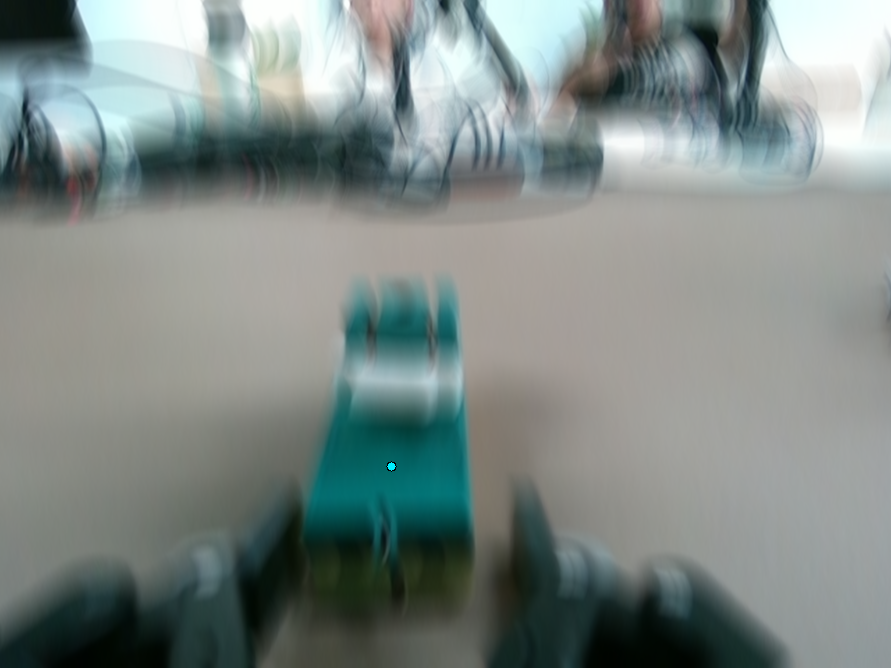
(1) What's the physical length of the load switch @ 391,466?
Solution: 10 cm
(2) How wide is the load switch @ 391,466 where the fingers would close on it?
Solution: 4 cm
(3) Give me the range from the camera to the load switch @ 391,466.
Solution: 15 cm
